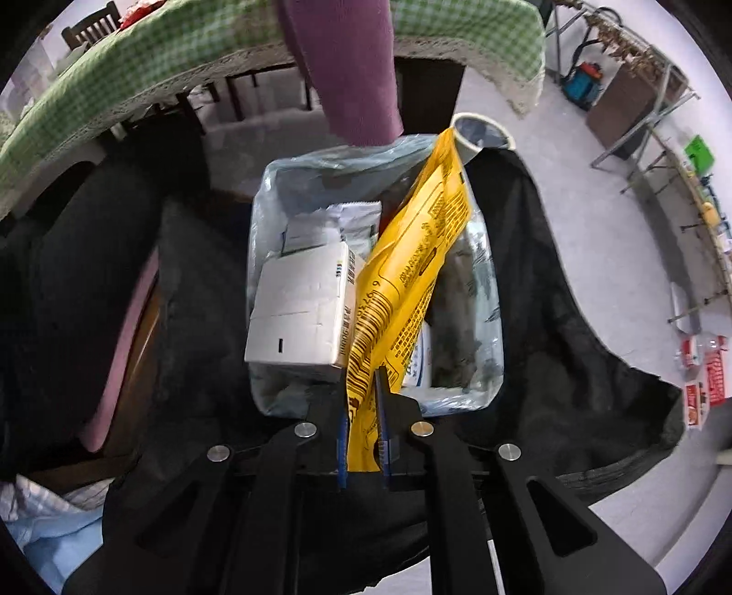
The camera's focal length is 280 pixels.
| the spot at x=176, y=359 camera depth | 254 mm |
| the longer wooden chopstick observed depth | not in frame |
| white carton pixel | x=297, y=311 |
